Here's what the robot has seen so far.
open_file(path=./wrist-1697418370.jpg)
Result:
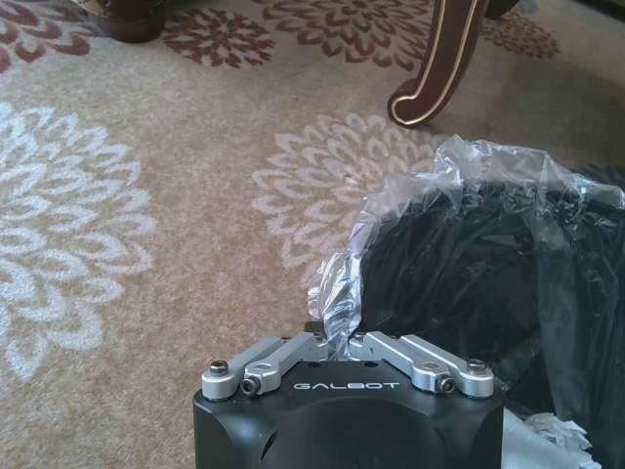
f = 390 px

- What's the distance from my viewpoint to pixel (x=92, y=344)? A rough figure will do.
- 386 mm.
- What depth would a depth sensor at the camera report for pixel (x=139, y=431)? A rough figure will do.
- 351 mm.
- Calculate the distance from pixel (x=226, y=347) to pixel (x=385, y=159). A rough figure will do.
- 405 mm.
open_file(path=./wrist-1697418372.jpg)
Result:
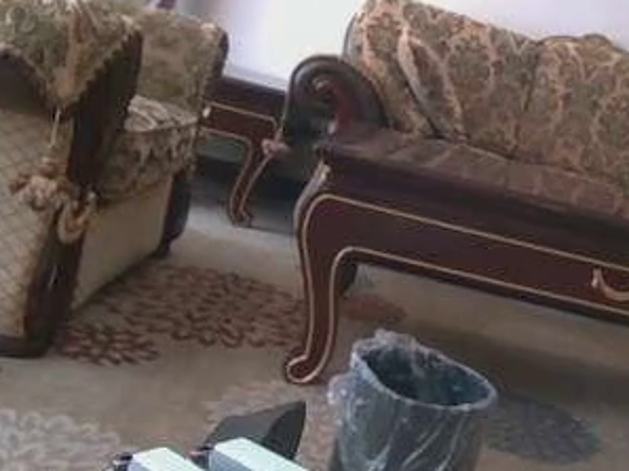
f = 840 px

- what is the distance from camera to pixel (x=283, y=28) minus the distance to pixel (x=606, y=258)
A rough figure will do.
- 2050 mm.
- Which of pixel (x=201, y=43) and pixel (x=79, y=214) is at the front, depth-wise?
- Pixel (x=79, y=214).
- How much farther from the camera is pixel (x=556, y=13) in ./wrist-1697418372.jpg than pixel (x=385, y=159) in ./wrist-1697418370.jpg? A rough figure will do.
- 2919 mm.
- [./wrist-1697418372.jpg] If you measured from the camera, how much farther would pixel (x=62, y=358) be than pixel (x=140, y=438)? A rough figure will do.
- 247 mm.
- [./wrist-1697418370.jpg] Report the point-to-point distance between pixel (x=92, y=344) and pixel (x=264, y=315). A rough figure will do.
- 177 mm.
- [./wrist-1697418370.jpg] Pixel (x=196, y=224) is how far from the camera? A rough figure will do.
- 496 mm.
